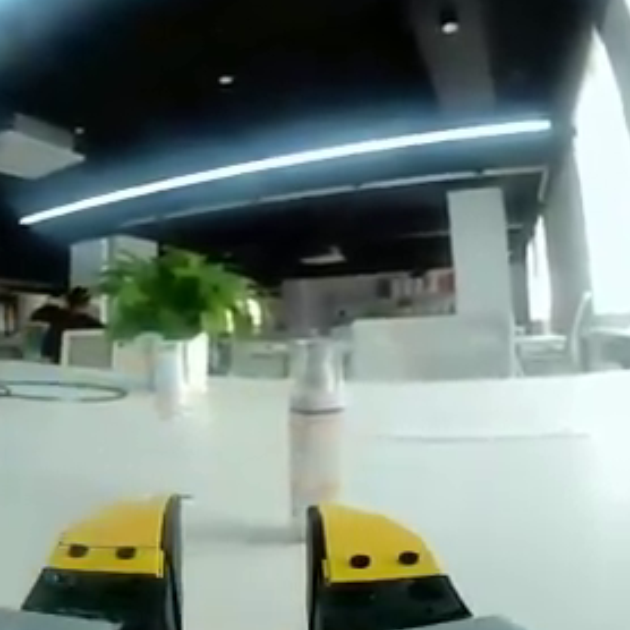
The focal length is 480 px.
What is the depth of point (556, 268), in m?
4.320
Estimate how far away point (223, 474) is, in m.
0.413
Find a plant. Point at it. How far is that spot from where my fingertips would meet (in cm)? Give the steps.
Where the fingertips would meet: at (303, 473), depth ≈ 12.8 cm
Plant: at (177, 295), depth ≈ 96.1 cm
Forward = object depth − fingertip depth = 96.1 − 12.8 = 83.3 cm
Right of the fingertips ≈ -18.3 cm
Down from the fingertips ≈ -1.7 cm
Straight-line distance = √(forward² + right² + down²) = √(83.3² + (-18.3)² + (-1.7)²) = 85.3 cm
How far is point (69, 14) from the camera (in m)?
2.437
